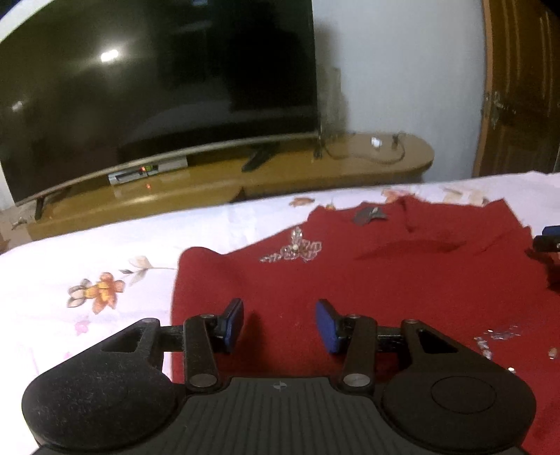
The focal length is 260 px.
The camera sees the surface at <298, 356> at a depth of 153 mm.
The camera sees the surface at <182, 230> at a depth of 288 mm.
The camera sees the surface at <279, 120> at a depth of 657 mm.
